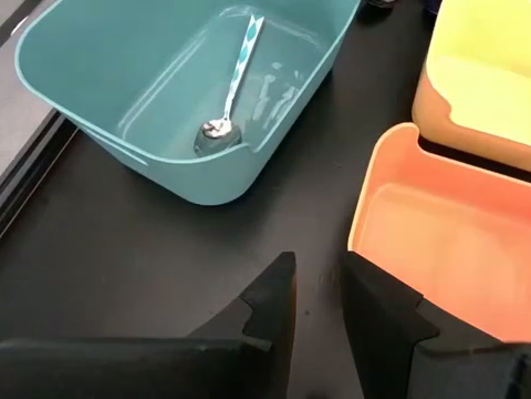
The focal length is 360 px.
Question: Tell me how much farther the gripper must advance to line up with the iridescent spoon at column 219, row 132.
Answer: About 0.250 m along the axis.

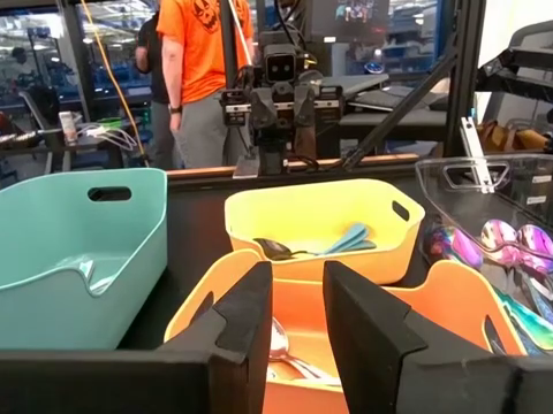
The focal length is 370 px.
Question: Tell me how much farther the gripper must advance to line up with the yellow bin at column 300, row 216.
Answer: About 0.367 m along the axis.

